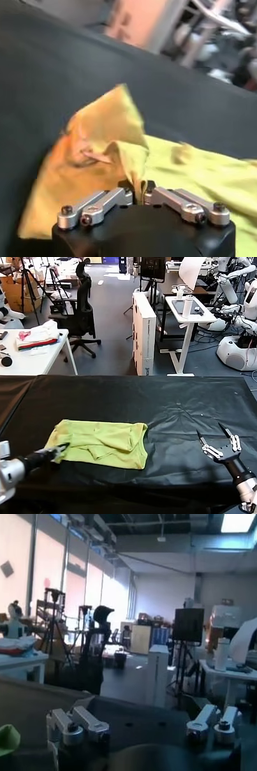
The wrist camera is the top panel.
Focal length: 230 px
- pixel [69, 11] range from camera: 96.2 inches
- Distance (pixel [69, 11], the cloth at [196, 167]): 101.2 inches
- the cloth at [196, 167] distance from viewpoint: 14.3 inches
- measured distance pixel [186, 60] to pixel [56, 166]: 64.7 inches
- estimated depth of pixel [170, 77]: 23.2 inches
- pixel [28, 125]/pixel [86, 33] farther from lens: pixel [86, 33]
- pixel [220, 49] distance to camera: 147.8 inches
